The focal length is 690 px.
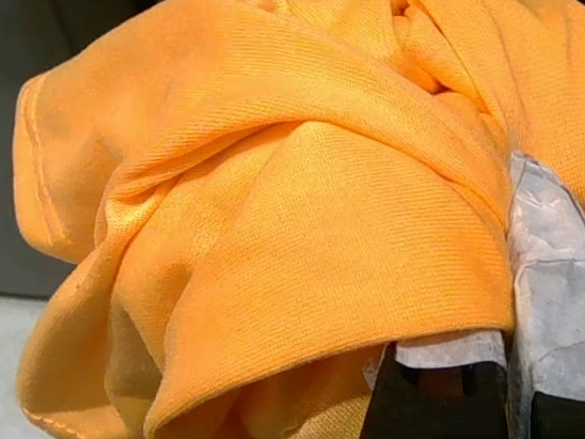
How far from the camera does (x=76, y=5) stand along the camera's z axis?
0.53 metres

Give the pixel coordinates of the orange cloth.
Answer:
(300, 182)

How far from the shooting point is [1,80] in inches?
23.19

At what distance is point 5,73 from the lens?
1.908ft

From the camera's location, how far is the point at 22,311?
2.892 ft

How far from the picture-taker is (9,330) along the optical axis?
86.3 cm

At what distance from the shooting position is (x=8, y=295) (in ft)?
2.88
